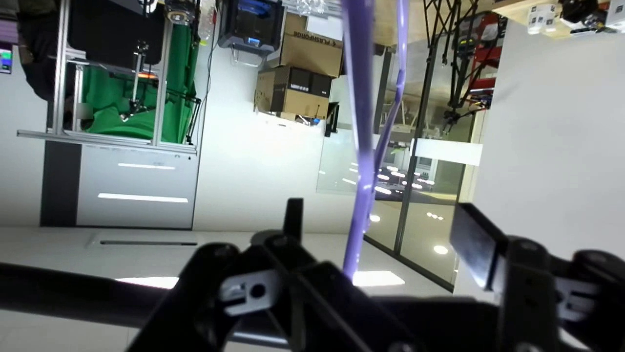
quick check: the spot at pixel (240, 243) or the spot at pixel (105, 272) closer to cam?
1: the spot at pixel (105, 272)
2: the spot at pixel (240, 243)
=> 1
Depth of the spot at pixel (324, 234) from the viewer?
1: 24 feet
2: 16 feet
=> 2
Check whether the distance from the camera to the spot at pixel (548, 171) exceeds 9.6 feet.
1: No
2: Yes
=> 1
Tell me if the spot at pixel (240, 71) is farther away than the spot at pixel (319, 231).
1: Yes
2: No
=> 2
Based on this photo, what's the distance between the spot at pixel (319, 231) and the spot at pixel (548, 171)?
1: 7 feet
2: 11 feet
3: 5 feet
4: 3 feet
=> 2
Quick one: depth of the spot at pixel (59, 134)?
1: 8 feet
2: 4 feet
3: 5 feet
4: 11 feet
=> 1
